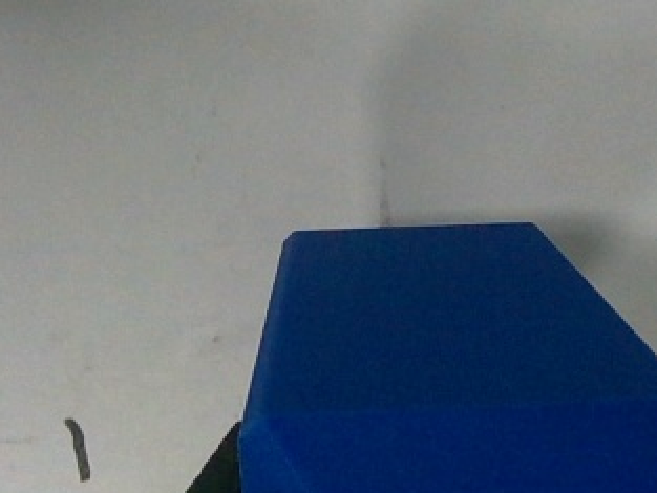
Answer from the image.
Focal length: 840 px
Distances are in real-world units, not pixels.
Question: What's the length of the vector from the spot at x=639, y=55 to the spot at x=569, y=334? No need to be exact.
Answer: 97 millimeters

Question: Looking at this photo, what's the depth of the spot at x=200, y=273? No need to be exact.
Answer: 179 millimeters

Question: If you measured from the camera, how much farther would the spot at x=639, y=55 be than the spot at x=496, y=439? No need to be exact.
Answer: 94 millimeters

